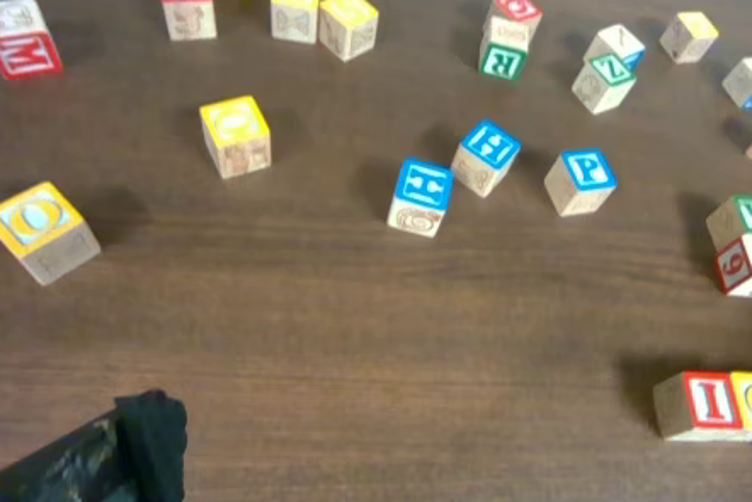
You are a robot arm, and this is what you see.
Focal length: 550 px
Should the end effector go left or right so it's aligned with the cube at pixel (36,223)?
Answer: left
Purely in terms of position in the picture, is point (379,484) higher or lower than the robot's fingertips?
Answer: lower
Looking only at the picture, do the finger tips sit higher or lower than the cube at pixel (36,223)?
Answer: lower
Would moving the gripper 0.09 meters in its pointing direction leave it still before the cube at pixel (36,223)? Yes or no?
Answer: yes
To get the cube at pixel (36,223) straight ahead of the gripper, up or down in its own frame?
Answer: down
